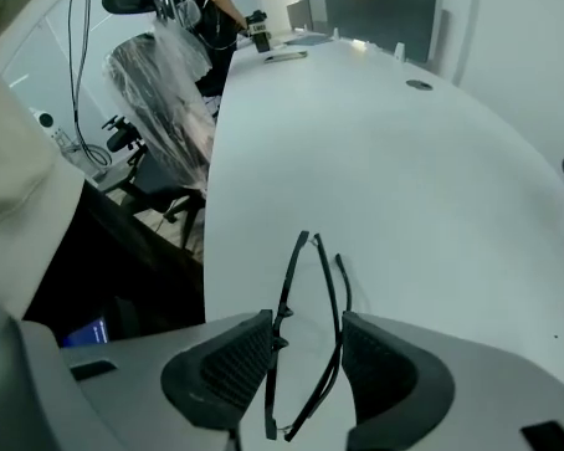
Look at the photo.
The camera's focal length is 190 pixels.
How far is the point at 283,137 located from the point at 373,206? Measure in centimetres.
Roughly 18.3 cm.

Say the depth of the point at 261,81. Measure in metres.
I'd estimate 0.459 m.

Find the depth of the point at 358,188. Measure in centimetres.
Maybe 20.2 cm.

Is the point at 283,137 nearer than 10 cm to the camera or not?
No.

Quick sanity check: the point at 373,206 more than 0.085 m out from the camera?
Yes.

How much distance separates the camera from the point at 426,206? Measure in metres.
The depth is 0.169 m.

